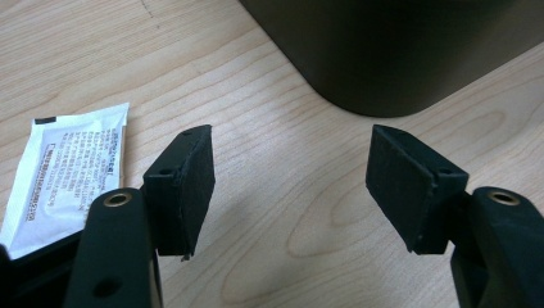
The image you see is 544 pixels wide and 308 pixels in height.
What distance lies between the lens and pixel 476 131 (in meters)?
0.131

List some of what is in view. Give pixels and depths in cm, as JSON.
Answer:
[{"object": "white sachet", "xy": [68, 170], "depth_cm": 11.9}]

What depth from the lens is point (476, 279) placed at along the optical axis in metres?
0.063

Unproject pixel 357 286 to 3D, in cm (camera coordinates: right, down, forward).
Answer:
(3.2, 4.9, 10.3)

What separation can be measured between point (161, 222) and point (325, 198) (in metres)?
0.068

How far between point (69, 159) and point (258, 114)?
86 mm

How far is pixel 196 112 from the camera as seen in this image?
0.450 ft

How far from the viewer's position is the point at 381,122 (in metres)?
0.133

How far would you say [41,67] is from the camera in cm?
15.2

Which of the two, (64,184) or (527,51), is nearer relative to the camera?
(64,184)

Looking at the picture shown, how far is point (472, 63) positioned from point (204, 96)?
0.396 feet

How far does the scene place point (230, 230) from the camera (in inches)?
4.41

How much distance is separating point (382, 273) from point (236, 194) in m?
0.065

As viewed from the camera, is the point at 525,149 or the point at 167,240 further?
the point at 525,149

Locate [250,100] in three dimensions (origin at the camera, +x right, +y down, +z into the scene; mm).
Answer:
(-11, -27, 140)

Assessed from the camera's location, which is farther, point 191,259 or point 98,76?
point 98,76

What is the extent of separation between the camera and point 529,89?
14.2cm

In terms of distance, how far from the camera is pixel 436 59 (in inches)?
3.89
